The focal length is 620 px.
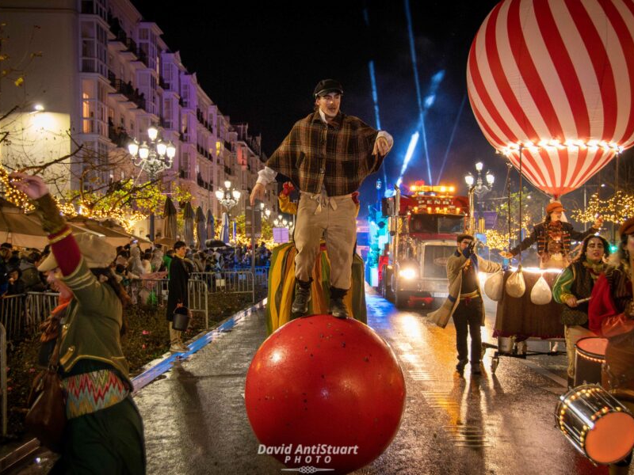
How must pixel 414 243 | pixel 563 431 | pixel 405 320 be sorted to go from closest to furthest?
pixel 563 431 → pixel 405 320 → pixel 414 243

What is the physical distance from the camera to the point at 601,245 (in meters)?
7.05

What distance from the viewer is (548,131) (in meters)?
14.6

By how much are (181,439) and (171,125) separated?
5760cm

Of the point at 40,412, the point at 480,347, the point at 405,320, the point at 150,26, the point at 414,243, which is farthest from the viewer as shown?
the point at 150,26

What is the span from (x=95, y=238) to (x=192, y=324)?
11817 millimetres

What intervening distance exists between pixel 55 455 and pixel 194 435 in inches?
52.5

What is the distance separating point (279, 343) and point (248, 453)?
250 cm

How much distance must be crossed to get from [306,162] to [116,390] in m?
2.44

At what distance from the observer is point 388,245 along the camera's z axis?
78.4 feet

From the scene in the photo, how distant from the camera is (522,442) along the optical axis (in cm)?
615

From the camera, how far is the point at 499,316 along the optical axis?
9780mm

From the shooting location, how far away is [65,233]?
11.8ft

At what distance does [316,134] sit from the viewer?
5.27 m

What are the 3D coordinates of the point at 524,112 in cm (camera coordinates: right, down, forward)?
(485, -294, 1466)

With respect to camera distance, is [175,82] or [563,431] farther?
[175,82]

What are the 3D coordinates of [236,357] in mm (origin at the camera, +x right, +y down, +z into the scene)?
(-1454, 2169, 11232)

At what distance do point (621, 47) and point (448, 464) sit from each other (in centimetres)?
1151

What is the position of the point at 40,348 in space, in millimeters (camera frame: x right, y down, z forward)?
(-1966, 793, 4409)

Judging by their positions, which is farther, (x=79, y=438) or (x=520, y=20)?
(x=520, y=20)

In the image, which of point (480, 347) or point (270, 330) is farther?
point (480, 347)

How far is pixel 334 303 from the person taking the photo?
4.87 meters

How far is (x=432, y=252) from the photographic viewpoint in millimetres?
20676
